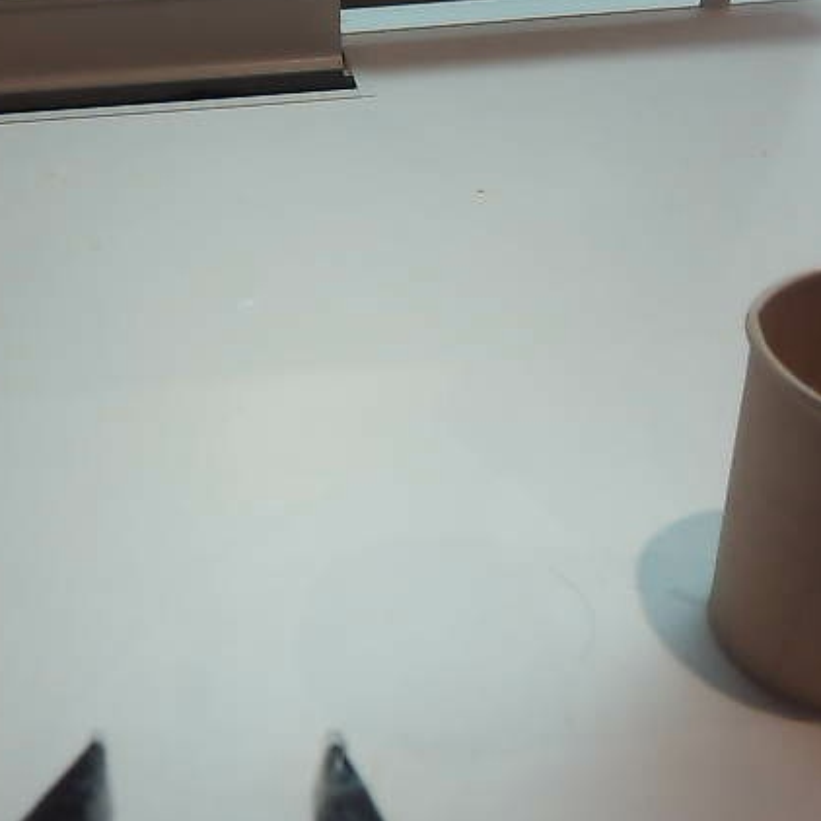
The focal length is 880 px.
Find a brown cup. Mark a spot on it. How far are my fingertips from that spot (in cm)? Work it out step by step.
Where the fingertips would meet: at (214, 778), depth ≈ 9.5 cm
Brown cup: at (820, 491), depth ≈ 18.8 cm
Ahead = object depth − fingertip depth = 18.8 − 9.5 = 9.3 cm
Right of the fingertips ≈ 11.9 cm
Down from the fingertips ≈ -2.4 cm
Straight-line distance = √(ahead² + right² + down²) = √(9.3² + 11.9² + (-2.4)²) = 15.3 cm
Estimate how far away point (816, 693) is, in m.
0.221
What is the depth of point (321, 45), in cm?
69.3
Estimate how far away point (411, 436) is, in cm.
32.1
